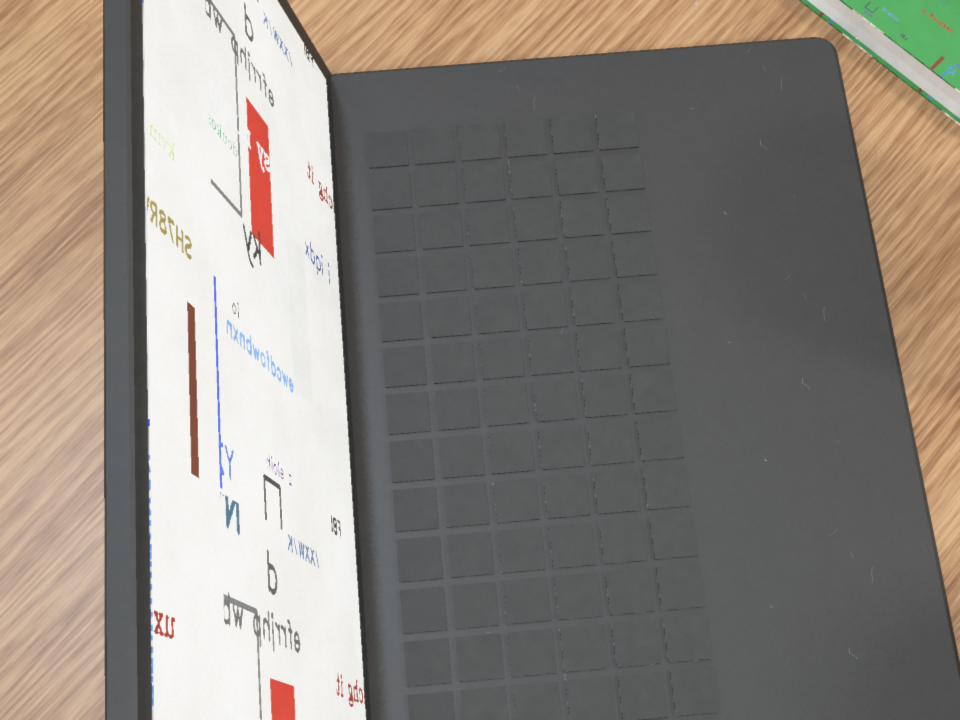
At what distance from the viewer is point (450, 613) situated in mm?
531

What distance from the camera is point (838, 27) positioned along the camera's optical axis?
0.629m

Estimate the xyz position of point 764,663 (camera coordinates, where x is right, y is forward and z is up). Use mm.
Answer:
(103, 525, -110)

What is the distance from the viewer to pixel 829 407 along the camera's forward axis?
559mm

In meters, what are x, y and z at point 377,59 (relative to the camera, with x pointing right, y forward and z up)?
(-0.044, 0.624, 0.129)

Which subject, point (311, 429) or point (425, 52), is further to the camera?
point (425, 52)

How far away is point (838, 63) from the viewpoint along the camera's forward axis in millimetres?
612

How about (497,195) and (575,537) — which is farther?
(497,195)

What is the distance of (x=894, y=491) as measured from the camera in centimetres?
54.7

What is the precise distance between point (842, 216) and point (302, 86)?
0.222 metres

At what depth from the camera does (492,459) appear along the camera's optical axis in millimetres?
550

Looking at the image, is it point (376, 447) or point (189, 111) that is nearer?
point (189, 111)

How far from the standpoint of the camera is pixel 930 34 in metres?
0.607

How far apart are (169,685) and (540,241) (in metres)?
0.283

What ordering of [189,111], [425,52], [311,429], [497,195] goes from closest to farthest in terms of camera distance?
[189,111] → [311,429] → [497,195] → [425,52]

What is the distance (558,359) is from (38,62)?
0.261m

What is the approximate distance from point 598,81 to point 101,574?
11.11 inches

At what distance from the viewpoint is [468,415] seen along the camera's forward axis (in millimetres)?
556

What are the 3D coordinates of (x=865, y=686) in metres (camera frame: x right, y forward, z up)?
(0.139, 0.523, -0.118)

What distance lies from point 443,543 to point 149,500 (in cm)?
20.0

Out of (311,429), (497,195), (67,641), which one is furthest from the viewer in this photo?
(497,195)

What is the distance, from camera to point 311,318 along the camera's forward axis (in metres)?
0.520

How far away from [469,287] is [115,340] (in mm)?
232
